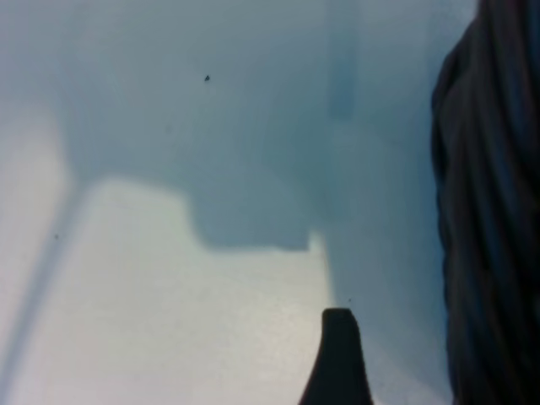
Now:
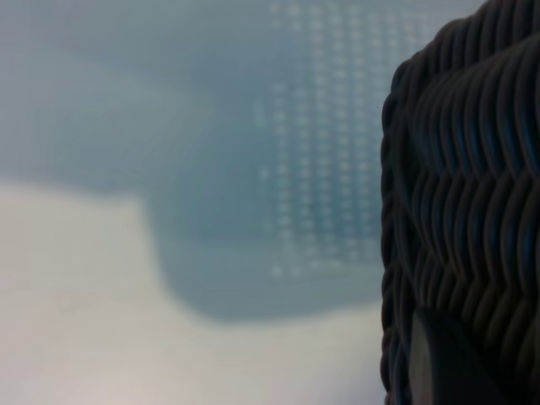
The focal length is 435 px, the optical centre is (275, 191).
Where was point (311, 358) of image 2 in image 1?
out of view
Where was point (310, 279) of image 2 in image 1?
out of view
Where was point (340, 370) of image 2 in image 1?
out of view
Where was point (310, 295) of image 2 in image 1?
out of view
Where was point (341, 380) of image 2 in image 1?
out of view
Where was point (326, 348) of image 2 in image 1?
out of view
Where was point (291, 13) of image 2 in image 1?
out of view
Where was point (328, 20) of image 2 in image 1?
out of view
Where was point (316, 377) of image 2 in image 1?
out of view
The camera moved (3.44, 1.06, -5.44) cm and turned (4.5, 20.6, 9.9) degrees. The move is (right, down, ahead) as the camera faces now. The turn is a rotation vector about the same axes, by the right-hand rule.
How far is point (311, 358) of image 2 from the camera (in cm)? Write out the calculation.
Match in image 1: out of view, so can't triangulate
Depth by eye ≈ 19.4 cm
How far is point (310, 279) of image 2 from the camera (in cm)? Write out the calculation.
Match in image 1: out of view, so can't triangulate
Depth by eye ≈ 19.2 cm
